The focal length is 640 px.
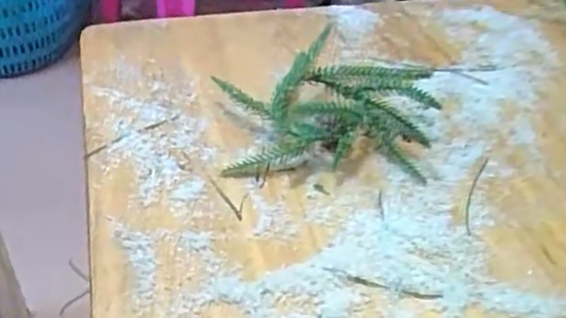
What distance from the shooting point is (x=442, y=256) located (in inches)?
13.36

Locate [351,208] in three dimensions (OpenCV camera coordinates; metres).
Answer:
(0.039, 0.028, 0.366)

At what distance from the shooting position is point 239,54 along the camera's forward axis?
50.0 cm

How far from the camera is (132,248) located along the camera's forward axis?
334 millimetres

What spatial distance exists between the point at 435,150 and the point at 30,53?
1609 mm

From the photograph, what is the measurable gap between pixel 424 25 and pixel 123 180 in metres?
0.295

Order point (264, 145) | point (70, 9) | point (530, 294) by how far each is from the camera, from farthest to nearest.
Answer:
point (70, 9) → point (264, 145) → point (530, 294)

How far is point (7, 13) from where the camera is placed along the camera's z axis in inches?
66.83

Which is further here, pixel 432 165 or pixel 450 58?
pixel 450 58

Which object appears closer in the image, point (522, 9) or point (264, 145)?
point (264, 145)

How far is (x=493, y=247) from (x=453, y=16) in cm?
27.1

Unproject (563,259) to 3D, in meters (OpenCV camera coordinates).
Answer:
(0.149, 0.053, 0.344)

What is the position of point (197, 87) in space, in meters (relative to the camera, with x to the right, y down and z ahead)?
(-0.060, -0.050, 0.456)

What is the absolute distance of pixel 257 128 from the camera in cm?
41.7

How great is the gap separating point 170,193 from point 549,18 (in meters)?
0.384

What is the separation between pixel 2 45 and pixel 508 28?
1544mm

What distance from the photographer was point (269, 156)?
396 mm

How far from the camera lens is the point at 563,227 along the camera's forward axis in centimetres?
36.5

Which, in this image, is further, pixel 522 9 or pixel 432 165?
pixel 522 9

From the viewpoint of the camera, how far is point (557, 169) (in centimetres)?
40.7

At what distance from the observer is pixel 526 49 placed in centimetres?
51.4

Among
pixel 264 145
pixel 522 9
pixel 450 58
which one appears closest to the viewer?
pixel 264 145

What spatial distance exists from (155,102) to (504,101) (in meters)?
0.243
